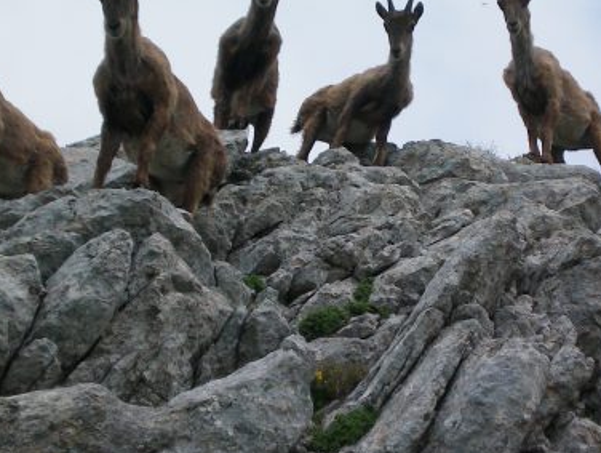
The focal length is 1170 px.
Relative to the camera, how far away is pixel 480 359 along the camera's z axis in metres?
9.21

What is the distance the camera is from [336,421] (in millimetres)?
9053

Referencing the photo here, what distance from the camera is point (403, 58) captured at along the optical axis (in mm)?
18404

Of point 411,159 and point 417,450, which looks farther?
point 411,159

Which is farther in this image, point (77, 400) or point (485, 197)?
point (485, 197)

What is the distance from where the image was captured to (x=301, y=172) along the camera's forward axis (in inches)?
584

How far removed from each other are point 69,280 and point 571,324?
14.7 feet

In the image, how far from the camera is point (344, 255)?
12.5m

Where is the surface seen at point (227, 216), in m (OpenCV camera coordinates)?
(-0.85, -0.11, 13.78)

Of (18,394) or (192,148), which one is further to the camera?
(192,148)

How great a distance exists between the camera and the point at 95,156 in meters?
17.7

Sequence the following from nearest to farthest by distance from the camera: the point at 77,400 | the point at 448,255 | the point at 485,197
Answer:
the point at 77,400 → the point at 448,255 → the point at 485,197

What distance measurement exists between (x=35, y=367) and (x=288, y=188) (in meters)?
5.55

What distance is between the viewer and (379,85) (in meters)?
18.3

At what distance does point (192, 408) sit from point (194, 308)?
6.42ft

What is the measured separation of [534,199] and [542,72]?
4917 millimetres

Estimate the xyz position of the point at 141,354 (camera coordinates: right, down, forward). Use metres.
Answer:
(-1.30, 1.05, 9.73)

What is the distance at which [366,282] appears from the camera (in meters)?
12.1

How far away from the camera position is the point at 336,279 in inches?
490

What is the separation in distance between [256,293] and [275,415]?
3.57 meters

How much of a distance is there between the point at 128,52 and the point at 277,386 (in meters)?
5.91

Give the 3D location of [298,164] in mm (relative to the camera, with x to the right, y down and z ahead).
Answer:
(-30, -824, 15452)

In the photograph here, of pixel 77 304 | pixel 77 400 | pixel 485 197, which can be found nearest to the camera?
pixel 77 400
